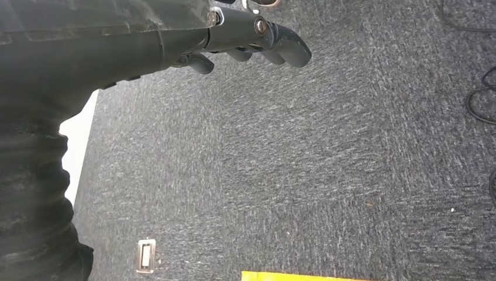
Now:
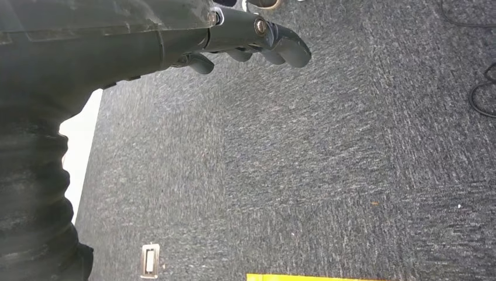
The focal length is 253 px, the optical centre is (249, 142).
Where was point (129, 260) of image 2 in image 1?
[125, 254]
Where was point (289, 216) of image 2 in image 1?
[284, 215]
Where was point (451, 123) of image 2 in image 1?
[447, 127]
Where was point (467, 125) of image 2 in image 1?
[463, 130]
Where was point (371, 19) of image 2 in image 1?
[372, 19]
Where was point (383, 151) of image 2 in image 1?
[380, 153]
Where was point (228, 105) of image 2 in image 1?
[227, 102]
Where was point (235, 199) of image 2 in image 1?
[231, 197]
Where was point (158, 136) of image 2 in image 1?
[155, 132]
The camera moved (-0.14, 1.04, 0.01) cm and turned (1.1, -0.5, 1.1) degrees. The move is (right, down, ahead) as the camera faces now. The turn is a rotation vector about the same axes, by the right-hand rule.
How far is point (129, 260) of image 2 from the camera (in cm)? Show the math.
In image 1: (125, 254)
Lens distortion: small
Corrected for the turn = (125, 254) rotated by (-1.1, 0.5, -1.1) degrees = (129, 262)
Disparity in y = 262 − 260 = 2 px, too small to triangulate
Depth by eye ≈ 115.7 cm
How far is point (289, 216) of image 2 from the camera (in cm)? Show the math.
In image 1: (284, 215)
Lens distortion: small
Corrected for the turn = (284, 215) rotated by (-1.1, 0.5, -1.1) degrees = (288, 220)
Disparity in y = 220 − 216 = 4 px, too small to triangulate
Depth by eye ≈ 67.8 cm
